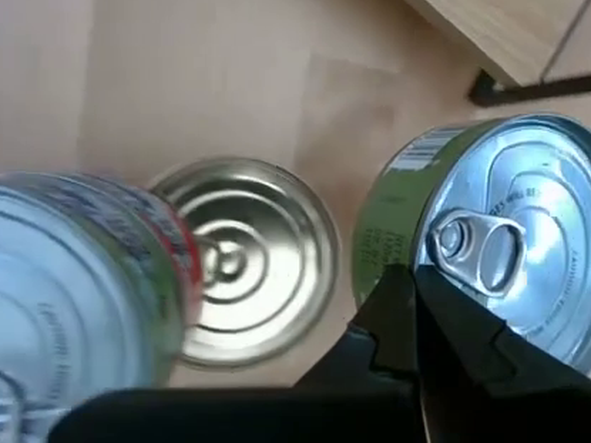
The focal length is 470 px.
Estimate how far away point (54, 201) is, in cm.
11.4
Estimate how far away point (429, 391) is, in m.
0.086
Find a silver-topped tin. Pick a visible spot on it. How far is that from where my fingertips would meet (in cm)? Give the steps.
Where the fingertips would meet: at (410, 289), depth ≈ 10.9 cm
Silver-topped tin: at (255, 215), depth ≈ 18.5 cm
Ahead = object depth - fingertip depth = 18.5 - 10.9 = 7.6 cm
Right of the fingertips ≈ -5.4 cm
Down from the fingertips ≈ -1.6 cm
Total distance = sqrt(ahead^2 + right^2 + down^2) = sqrt(7.6^2 + (-5.4)^2 + (-1.6)^2) = 9.5 cm
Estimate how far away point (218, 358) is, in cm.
18.6
